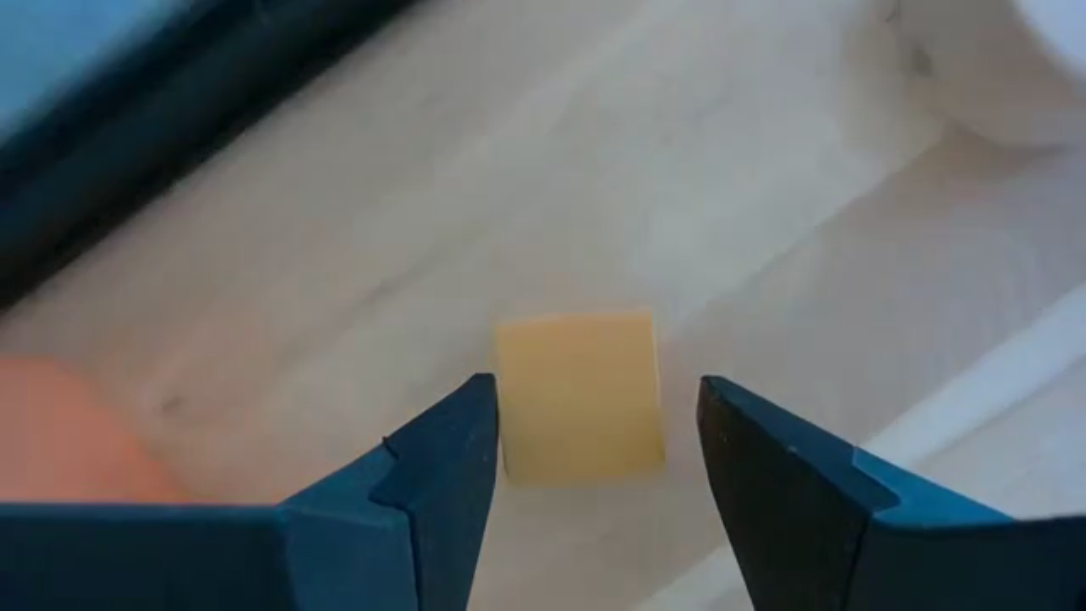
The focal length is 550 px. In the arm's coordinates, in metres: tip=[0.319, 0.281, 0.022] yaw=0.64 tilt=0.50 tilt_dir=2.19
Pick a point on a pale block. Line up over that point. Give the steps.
Pale block: pixel (577, 394)
Spot straight below the gripper: (596, 406)
Error right in the image ≈ -0.004 m
Error up in the image ≈ 0.003 m
Image right, in the arm's axes = (cos(yaw), sin(yaw)) = (cos(0.64), sin(0.64)) = (0.802, 0.597)
Image up, in the arm's axes = (-sin(yaw), cos(yaw)) = (-0.597, 0.802)
Move = error right × image right + error up × image up = -0.004 × (0.802, 0.597) + 0.003 × (-0.597, 0.802) = (-0.005, 0.000) m
Target = tip + move = (0.319, 0.281) + (-0.005, 0.000) = (0.314, 0.281) m
Length of the move = √((-0.005)² + 0.000²) = 0.005 m
Lined up before moving (within 0.02 m)? 0.005 < 0.02, so yes
